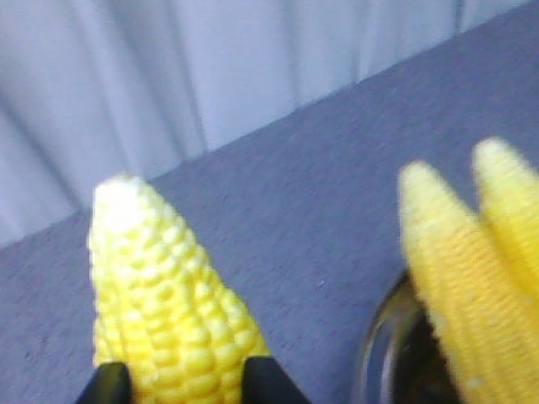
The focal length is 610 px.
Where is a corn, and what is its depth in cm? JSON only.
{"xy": [520, 387], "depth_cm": 29.1}
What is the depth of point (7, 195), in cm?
54.7
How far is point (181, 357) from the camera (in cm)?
11.1
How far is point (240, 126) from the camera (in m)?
0.603
